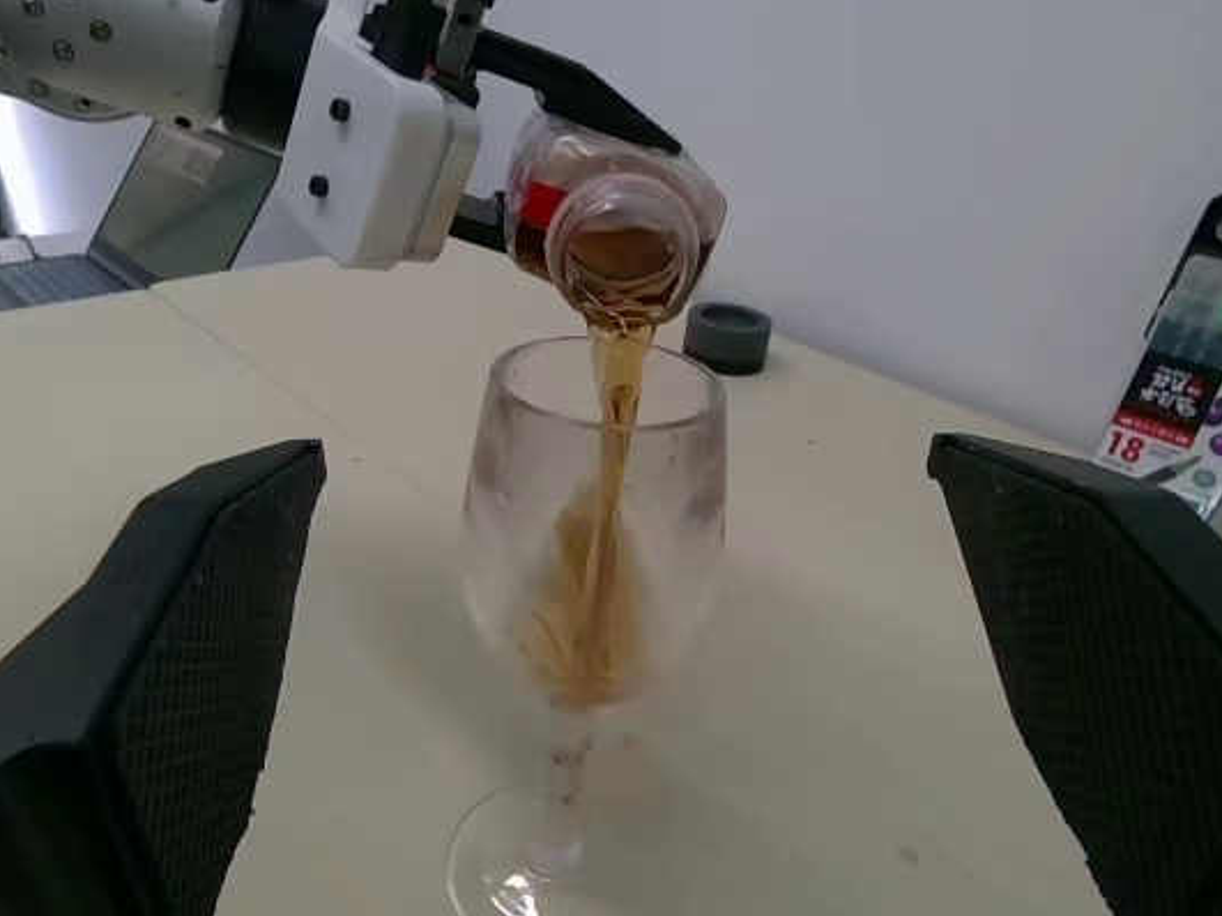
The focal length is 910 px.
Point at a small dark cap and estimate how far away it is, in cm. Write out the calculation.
Position in the image: (726, 337)
Edges: (683, 331), (767, 345)
Apparent size = √((767 − 683)² + (345 − 331)²) = 85 px
Actual size ≈ 6.0 cm
Depth = focal length × actual size ÷ apparent size = 910 × 6.0 ÷ 85 = 64.2 cm
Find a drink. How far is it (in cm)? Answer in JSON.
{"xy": [606, 518], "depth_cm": 21.8}
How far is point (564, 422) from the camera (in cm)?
21.2
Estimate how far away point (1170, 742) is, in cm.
6.6
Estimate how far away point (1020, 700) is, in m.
0.085
